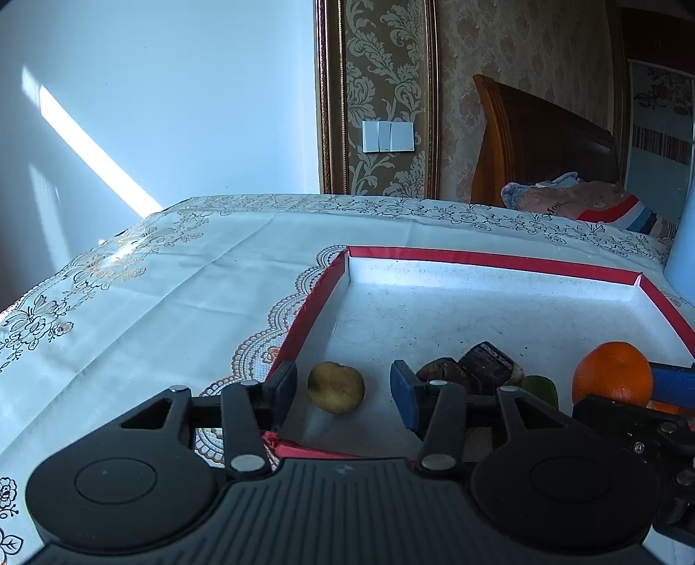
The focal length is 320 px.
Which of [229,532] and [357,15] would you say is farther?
[357,15]

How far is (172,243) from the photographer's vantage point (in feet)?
1.35

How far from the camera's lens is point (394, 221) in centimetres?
43.4

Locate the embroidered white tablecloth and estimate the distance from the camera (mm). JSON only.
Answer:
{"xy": [152, 296], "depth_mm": 287}

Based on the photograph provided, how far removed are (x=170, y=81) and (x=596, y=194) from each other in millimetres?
1637

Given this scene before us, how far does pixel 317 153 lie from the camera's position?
0.78 m

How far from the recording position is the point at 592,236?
16.85 inches

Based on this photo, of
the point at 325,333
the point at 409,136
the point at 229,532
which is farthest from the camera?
the point at 409,136

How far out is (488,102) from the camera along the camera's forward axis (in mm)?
941

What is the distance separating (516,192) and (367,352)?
1027 mm

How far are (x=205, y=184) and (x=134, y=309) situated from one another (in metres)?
0.58

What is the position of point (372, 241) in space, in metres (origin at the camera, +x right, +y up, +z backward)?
(0.034, 0.056, -0.380)

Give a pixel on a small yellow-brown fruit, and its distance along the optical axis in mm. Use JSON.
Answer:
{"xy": [335, 387], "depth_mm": 156}

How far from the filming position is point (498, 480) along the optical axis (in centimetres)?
4.9

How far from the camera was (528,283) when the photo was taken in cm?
26.3

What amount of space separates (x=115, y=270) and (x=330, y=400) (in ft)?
1.15

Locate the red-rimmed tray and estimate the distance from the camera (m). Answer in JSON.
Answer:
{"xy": [486, 262], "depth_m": 0.267}

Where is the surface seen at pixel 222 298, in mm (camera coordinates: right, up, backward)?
(-110, -8, -282)

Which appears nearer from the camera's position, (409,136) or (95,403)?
(95,403)

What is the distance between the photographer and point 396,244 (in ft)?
1.23
